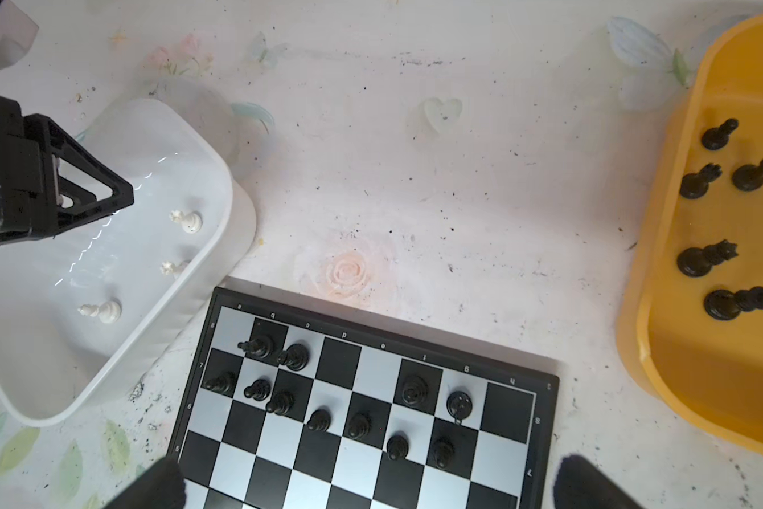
1. Seen from the camera, would moving leftward make the gripper's sideways miss of the corner square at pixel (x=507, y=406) worse?
yes
2. Would pushing the corner square toward the gripper mean moving it leftward in the camera's view?
yes
